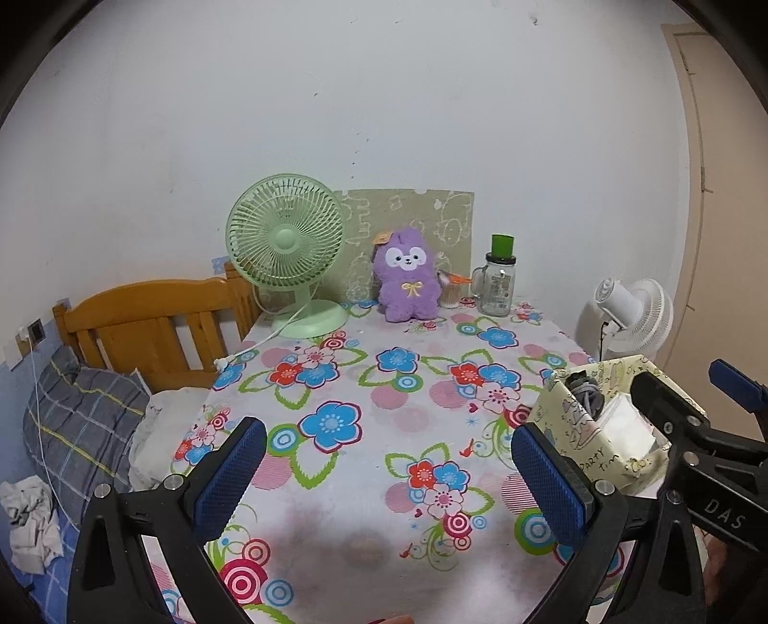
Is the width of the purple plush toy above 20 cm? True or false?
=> False.
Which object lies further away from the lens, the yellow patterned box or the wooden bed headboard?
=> The wooden bed headboard.
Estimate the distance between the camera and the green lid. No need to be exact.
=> 60 cm.
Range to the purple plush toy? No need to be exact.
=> 63 cm.
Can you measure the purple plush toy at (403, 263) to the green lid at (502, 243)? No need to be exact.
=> 23 cm.
